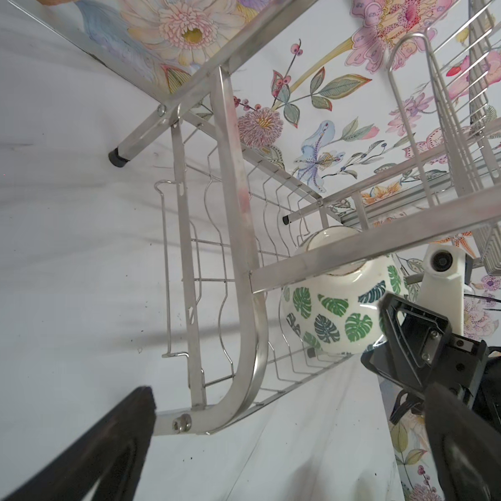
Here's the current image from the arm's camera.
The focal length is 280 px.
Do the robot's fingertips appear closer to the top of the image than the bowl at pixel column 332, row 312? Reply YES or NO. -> NO.
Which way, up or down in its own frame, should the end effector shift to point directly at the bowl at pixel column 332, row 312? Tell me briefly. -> Go down.
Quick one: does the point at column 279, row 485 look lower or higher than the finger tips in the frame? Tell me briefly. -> The point at column 279, row 485 is lower in the frame.
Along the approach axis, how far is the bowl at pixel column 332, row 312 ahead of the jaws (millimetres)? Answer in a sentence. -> Ignoring sideways offset, the bowl at pixel column 332, row 312 is ahead of the fingertips along the gripper's pointing direction by 115mm.
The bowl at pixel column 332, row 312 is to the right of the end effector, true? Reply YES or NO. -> YES.
